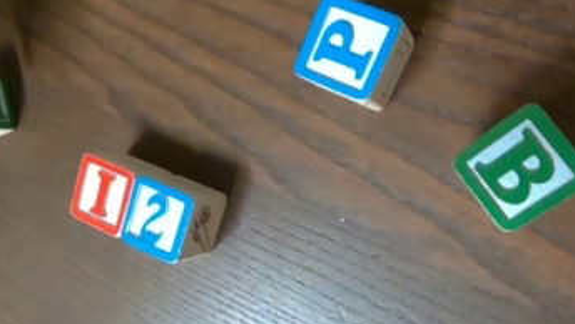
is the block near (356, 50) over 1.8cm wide yes
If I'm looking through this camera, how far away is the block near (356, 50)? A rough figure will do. 0.18m
